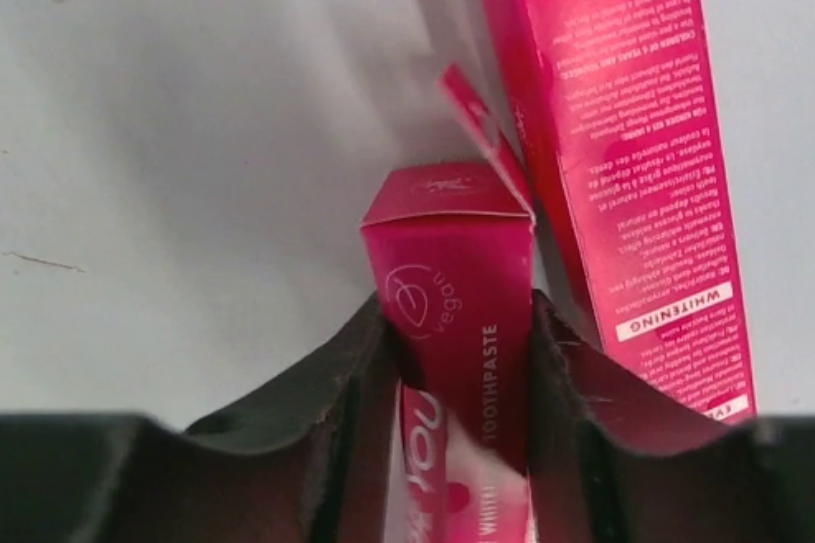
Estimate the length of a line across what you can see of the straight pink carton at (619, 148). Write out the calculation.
Actual span ≈ 3.7 cm
Opposite edges: (527, 162), (720, 134)
Span in pixels = √((720 − 527)² + (162 − 134)²) = 195 px
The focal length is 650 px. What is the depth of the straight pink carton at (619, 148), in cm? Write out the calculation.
Depth = focal length × actual span ÷ span in pixels = 650 × 3.7 ÷ 195 = 12.3 cm
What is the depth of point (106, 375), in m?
0.149
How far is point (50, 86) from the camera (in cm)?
12.9
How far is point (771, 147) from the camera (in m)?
0.168
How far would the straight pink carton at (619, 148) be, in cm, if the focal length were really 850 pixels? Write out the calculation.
Depth = focal length × actual span ÷ span in pixels = 850 × 3.7 ÷ 195 = 16.1 cm
